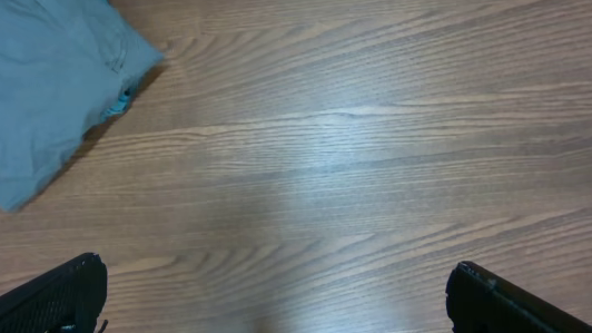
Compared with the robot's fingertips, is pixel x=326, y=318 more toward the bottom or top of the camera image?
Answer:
Bottom
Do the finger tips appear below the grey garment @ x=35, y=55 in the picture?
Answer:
Yes
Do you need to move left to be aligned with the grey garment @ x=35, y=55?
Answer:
Yes
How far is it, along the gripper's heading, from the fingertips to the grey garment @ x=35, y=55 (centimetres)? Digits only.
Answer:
33.0
